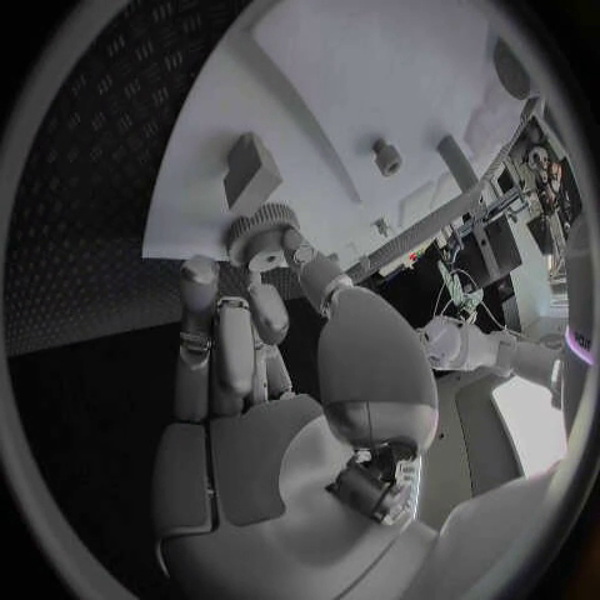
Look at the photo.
In terms of distance from the camera, does the point at (335,199) exceed the point at (201,178)? Return JSON. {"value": true}
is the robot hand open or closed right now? it's partly closed, with the thumb and a finger pinching a round toothed part.
For this image, is the camera closer to the point at (384,226) or not, when compared with the point at (219,225)? Return JSON. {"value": false}
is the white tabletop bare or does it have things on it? has things on it
Give me the range from the camera to the point at (320,140). Give it in cm. Roughly is fine. Return JSON. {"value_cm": 8}
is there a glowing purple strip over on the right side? yes, there's a purple light strip near the right edge.
Can you tell if the point at (309,163) is closer to the camera than the small toothed gear at (259,236)? Return JSON. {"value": true}
